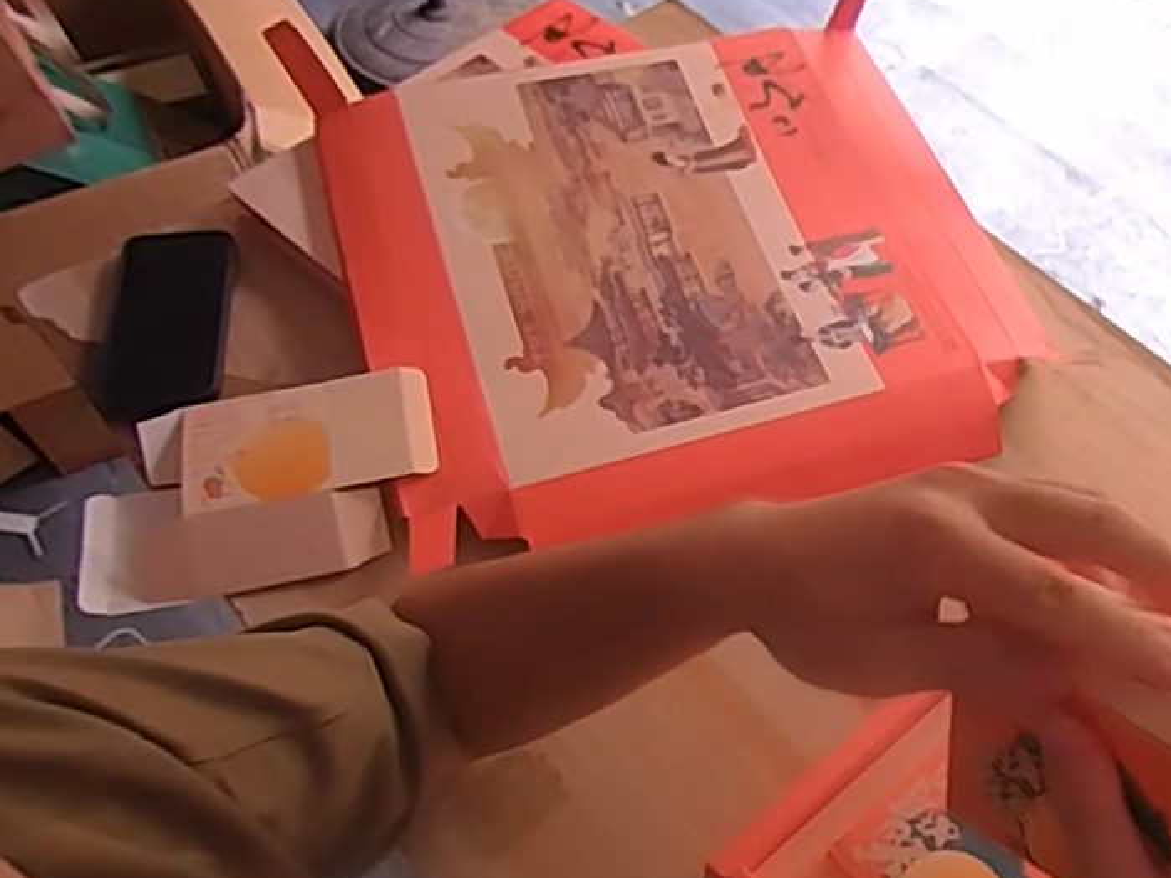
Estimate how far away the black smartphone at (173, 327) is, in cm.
71.7
